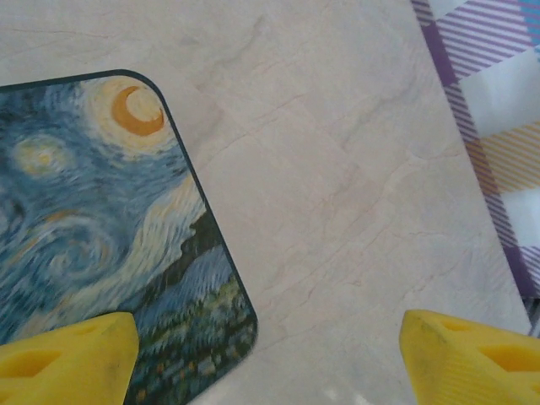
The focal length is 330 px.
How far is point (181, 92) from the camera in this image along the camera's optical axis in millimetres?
221

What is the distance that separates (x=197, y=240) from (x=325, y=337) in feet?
0.554

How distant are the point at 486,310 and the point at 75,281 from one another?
0.442 m

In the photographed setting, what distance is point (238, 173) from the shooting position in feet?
0.775

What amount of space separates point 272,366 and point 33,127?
20.1 cm

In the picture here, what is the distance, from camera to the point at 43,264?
0.105 metres

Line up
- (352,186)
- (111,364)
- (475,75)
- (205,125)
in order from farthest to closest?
1. (475,75)
2. (352,186)
3. (205,125)
4. (111,364)

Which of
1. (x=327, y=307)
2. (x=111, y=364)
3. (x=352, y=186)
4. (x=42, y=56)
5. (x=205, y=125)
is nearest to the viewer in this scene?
(x=111, y=364)

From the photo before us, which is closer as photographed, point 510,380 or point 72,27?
point 510,380

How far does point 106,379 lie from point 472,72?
1.755 feet

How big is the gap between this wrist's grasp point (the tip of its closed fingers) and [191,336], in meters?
0.049

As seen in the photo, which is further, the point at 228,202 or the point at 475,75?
the point at 475,75

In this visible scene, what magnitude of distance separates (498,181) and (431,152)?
18.3 centimetres

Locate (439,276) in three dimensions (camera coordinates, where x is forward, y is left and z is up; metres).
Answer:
(0.349, -0.184, -0.077)

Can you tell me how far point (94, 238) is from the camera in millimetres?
114

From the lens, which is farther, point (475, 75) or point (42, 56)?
point (475, 75)

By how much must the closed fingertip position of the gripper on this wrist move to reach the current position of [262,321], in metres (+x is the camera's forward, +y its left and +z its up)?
(0.137, 0.002, -0.047)

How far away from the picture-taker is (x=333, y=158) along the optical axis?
289 mm

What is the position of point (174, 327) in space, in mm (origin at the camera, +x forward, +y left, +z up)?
(125, 34, -47)

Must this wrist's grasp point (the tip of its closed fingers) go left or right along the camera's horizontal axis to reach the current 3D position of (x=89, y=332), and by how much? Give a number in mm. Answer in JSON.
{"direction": "left", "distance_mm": 43}

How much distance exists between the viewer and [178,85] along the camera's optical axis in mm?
221

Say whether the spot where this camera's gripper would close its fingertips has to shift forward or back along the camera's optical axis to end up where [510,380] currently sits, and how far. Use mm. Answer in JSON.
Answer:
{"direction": "back", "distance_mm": 36}

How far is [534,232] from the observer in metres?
0.469

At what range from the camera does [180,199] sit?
0.133 metres

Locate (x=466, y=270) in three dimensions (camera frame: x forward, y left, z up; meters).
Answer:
(0.379, -0.232, -0.077)

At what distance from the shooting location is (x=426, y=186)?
360 millimetres

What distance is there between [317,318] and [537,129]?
1.292ft
